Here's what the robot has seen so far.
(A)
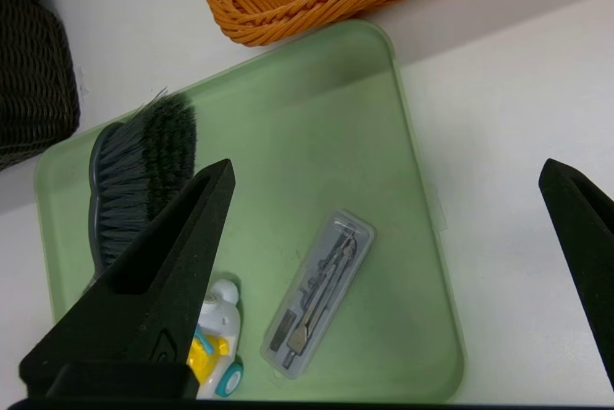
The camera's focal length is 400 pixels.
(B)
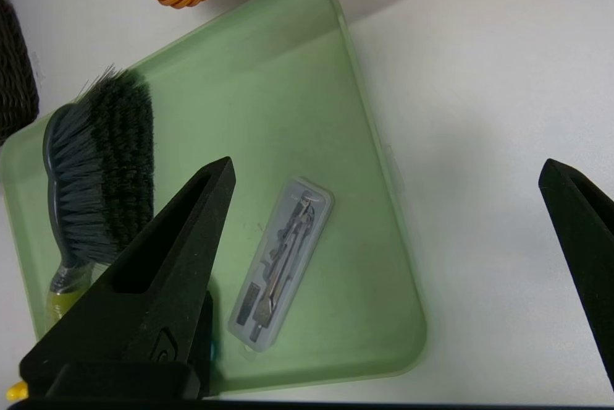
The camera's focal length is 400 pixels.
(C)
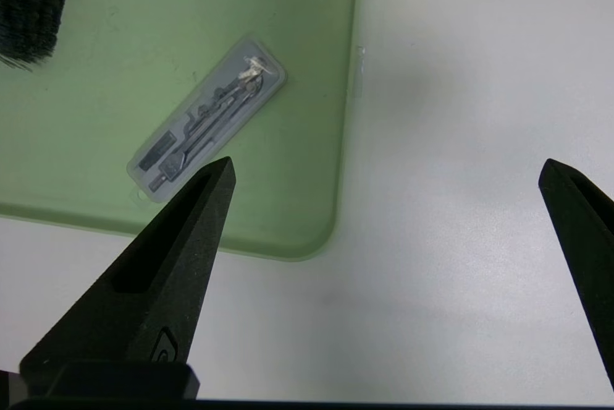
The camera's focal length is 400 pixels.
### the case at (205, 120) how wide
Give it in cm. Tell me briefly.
3.8 cm, roughly.

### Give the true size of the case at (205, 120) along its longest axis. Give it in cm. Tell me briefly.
close to 12.5 cm

